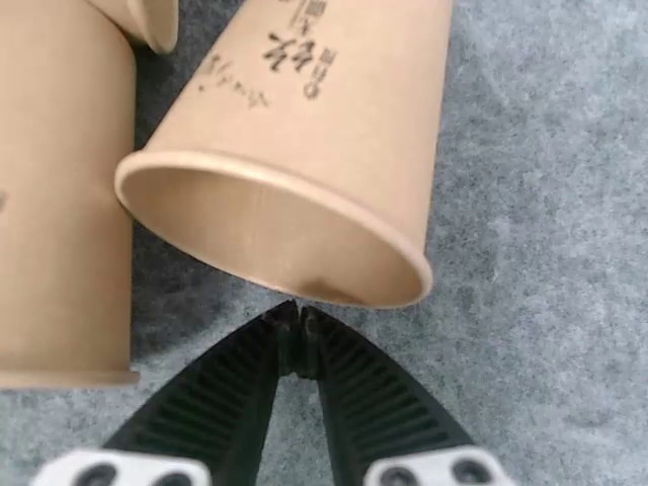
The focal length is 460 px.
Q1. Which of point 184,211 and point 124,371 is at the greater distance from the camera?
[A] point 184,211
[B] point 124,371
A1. [A]

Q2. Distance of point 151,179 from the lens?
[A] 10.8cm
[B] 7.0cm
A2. [A]

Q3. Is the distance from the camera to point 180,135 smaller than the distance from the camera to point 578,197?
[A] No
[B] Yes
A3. [B]

